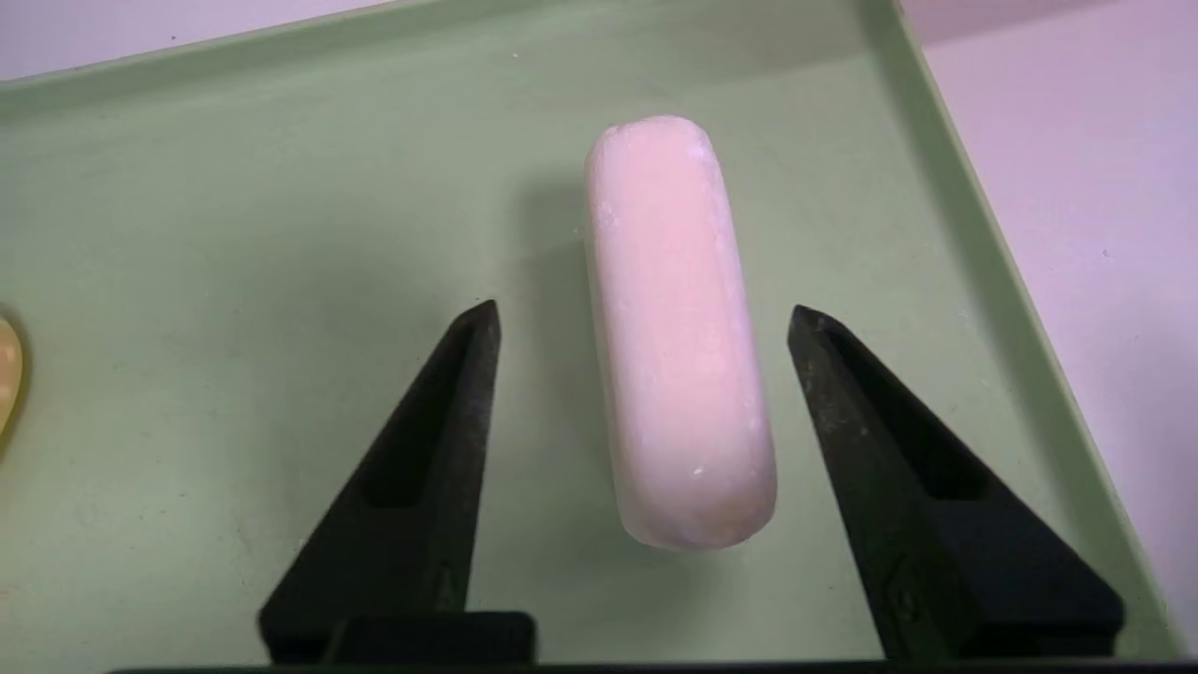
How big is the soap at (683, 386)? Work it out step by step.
Real span ≈ 8.4 cm
Opposite edges: (649, 118), (704, 550)
Span in pixels = √((704 - 649)² + (550 - 118)²) = 435 px
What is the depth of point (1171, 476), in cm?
16.7
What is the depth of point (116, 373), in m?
0.167
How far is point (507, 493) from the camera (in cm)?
16.1
